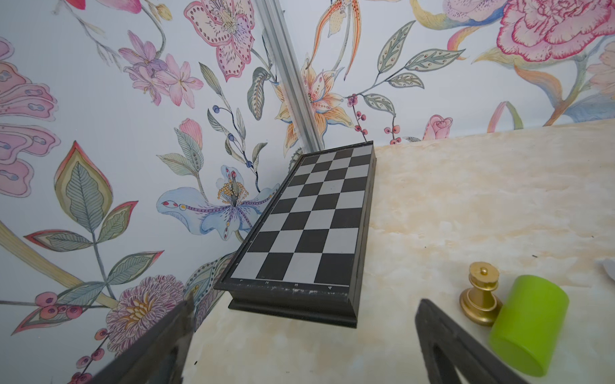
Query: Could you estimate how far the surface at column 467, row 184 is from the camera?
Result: It's roughly 0.311 meters from the lens.
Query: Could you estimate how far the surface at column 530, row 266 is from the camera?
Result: It's roughly 0.204 meters from the lens.
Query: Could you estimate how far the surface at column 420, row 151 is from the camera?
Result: It's roughly 0.420 meters from the lens.
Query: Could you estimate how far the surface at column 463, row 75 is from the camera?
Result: It's roughly 0.388 meters from the lens.
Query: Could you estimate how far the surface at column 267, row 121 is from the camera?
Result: It's roughly 0.490 meters from the lens.
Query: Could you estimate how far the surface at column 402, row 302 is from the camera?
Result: It's roughly 0.216 meters from the lens.
